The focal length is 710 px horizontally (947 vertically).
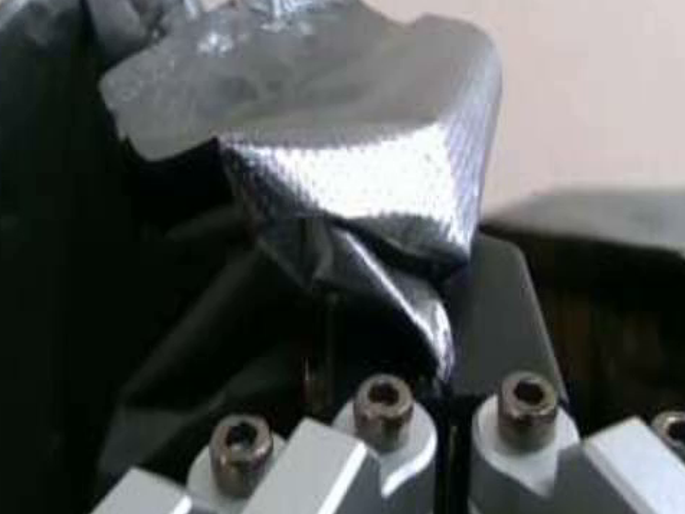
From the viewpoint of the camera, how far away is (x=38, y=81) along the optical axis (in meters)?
0.33

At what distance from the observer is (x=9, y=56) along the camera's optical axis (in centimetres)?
31.9

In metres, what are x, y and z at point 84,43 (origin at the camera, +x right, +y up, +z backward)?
(-0.125, 0.077, -0.339)

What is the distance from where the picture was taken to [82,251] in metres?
0.34

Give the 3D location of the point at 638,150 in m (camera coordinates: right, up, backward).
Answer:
(0.303, 0.082, -0.717)

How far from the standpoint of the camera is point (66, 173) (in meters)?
0.34

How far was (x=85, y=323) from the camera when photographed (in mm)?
346

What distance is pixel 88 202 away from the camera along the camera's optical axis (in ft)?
1.12

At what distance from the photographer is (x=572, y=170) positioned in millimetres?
652

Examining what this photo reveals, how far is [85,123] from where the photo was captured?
0.34m

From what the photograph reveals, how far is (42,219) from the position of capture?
1.081 feet

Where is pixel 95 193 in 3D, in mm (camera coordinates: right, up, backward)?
(-120, 23, -344)
